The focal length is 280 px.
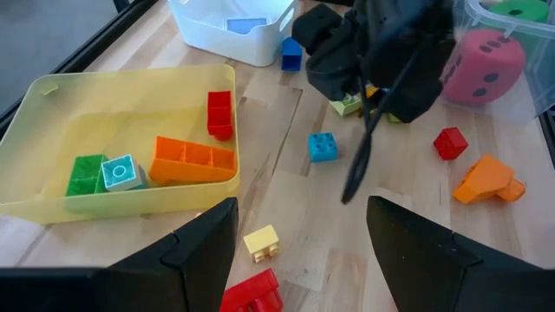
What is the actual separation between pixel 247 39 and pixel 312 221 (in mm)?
297

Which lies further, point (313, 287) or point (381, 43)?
point (313, 287)

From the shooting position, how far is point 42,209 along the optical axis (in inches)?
11.09

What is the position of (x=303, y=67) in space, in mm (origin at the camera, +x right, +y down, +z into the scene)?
(40, -157, 483)

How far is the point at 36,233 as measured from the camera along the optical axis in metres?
0.312

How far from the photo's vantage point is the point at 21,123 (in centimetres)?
33.5

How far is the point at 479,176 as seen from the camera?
1.093ft

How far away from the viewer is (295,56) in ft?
1.510

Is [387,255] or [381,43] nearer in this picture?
[387,255]

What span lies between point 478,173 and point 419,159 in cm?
7.0

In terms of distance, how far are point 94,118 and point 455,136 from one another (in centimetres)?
50.7

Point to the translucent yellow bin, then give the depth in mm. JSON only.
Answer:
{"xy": [52, 199], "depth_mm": 270}

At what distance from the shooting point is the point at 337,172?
368 mm

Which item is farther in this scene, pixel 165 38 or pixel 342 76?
pixel 165 38

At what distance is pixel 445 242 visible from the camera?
0.226ft

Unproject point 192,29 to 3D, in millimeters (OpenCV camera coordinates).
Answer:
(-149, -220, 473)

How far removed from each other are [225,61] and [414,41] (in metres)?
0.356

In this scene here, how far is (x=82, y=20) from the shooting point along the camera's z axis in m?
2.174
